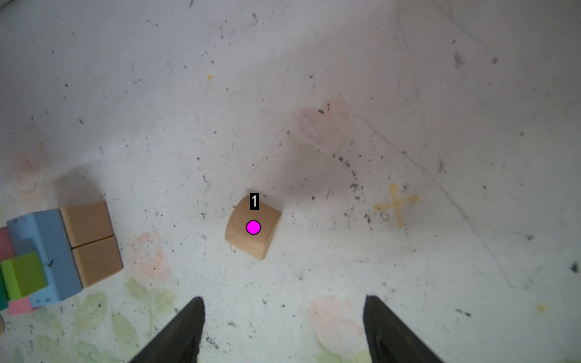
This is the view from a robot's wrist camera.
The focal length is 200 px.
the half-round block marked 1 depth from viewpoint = 133 millimeters
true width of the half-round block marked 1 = 30 millimeters
